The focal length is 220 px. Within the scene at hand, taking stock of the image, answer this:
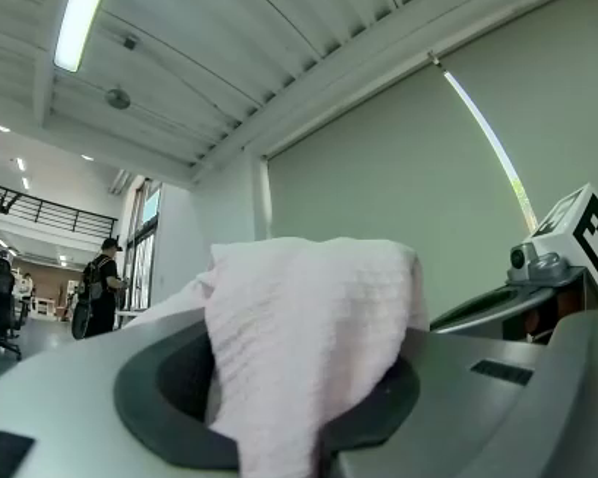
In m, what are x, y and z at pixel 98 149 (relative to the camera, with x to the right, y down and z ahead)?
(-2.148, -0.886, 1.653)

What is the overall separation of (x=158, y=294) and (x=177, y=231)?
40.88 inches

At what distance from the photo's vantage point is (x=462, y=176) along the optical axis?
1.181 meters

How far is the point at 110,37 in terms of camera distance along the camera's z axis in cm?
80.4

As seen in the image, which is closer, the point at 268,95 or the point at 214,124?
the point at 268,95

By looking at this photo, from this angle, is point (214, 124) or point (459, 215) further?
point (214, 124)

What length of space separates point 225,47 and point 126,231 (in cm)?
644.5

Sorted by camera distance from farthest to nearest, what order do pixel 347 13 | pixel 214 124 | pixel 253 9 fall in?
pixel 214 124
pixel 347 13
pixel 253 9

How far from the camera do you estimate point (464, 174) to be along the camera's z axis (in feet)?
3.858

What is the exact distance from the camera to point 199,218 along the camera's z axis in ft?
8.203

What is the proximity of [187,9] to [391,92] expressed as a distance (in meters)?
1.625

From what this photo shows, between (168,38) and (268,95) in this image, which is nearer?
(168,38)

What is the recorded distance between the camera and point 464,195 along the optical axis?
1176 millimetres

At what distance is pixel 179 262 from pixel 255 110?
6.966 feet

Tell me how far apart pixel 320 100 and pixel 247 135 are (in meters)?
0.826

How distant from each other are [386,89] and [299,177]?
3.450 ft

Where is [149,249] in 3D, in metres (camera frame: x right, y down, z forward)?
(-3.437, 0.360, 4.487)

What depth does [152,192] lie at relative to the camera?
206.07 inches

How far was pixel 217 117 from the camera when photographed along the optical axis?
1.899 meters

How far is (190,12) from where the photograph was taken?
866mm

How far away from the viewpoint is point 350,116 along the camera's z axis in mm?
1676

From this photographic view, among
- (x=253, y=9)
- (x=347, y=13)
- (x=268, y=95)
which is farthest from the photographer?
(x=268, y=95)

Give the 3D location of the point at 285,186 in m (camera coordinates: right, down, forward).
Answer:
(-0.116, -0.486, 2.007)
